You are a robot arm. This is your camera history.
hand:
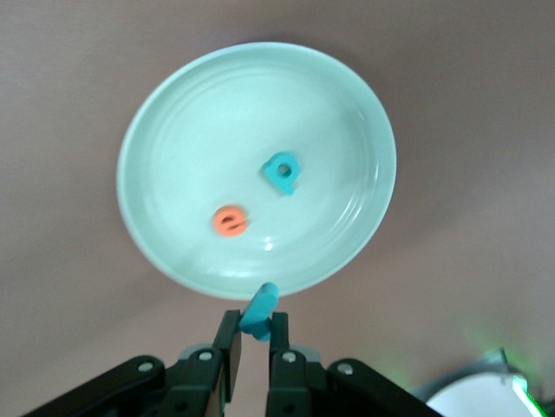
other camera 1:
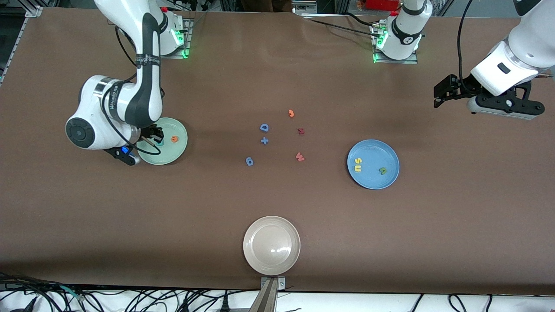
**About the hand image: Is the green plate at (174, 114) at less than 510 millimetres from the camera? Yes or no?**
Yes

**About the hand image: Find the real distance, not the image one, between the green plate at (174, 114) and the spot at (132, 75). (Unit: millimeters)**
34

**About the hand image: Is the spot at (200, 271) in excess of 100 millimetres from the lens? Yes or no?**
Yes

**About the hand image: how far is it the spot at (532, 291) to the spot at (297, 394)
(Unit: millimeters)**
429

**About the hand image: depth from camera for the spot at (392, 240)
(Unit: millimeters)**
320

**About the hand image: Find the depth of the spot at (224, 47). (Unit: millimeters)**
215

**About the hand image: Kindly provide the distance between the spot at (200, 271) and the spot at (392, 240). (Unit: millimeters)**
179

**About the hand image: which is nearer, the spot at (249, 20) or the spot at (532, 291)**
spot at (249, 20)

